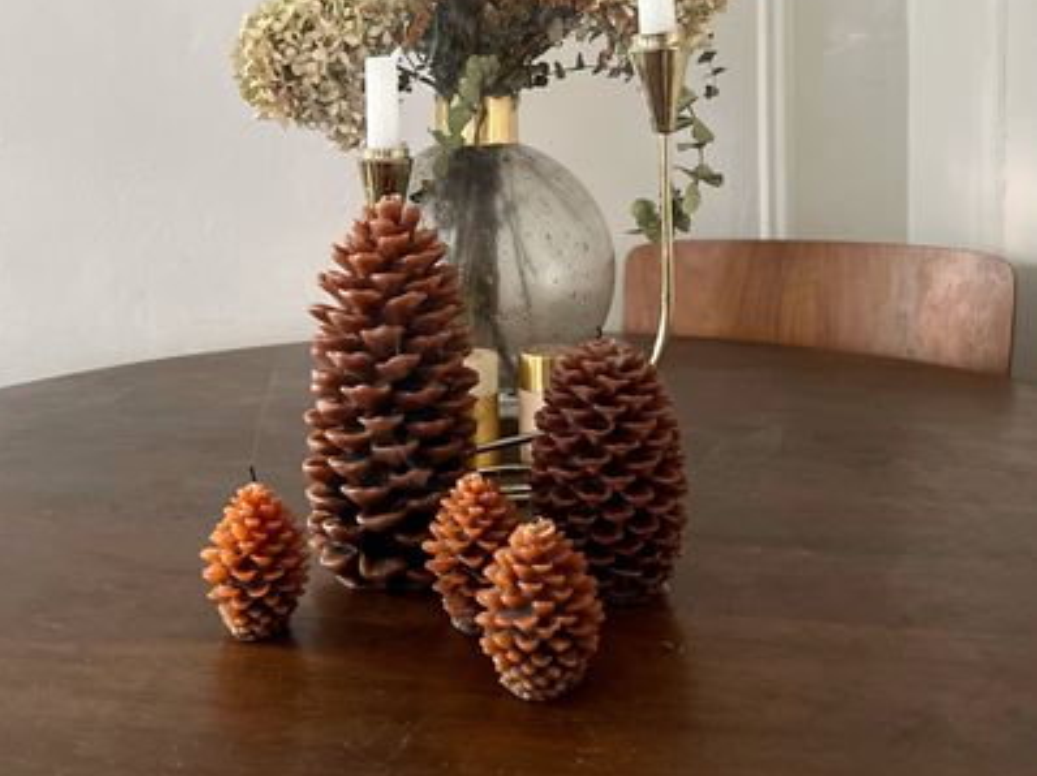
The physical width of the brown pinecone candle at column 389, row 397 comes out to 0.1 m.
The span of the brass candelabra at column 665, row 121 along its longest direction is 0.3 m.
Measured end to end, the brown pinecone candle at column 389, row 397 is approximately 0.2 m.
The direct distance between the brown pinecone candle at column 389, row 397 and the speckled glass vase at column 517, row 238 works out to 0.2 m.
